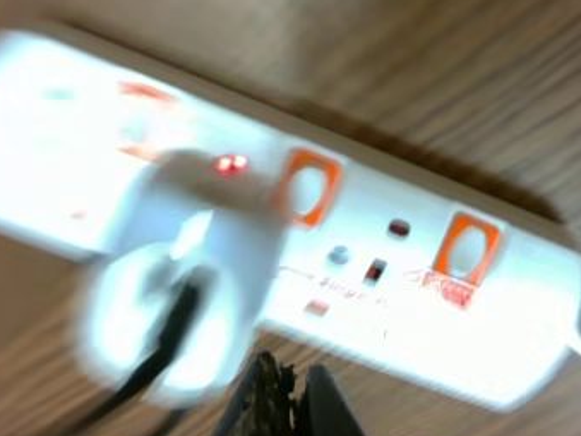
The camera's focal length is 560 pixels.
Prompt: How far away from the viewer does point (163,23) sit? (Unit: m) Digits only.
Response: 0.174

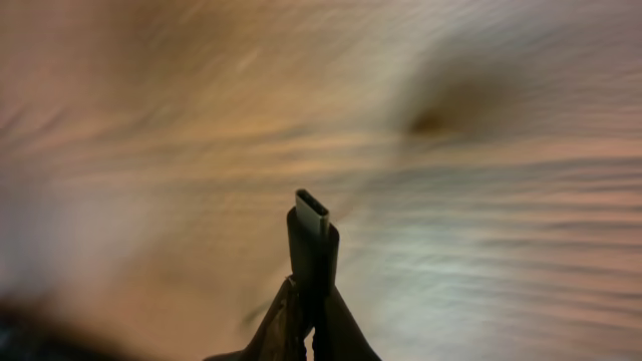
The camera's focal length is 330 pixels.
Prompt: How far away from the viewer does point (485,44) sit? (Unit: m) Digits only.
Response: 0.124

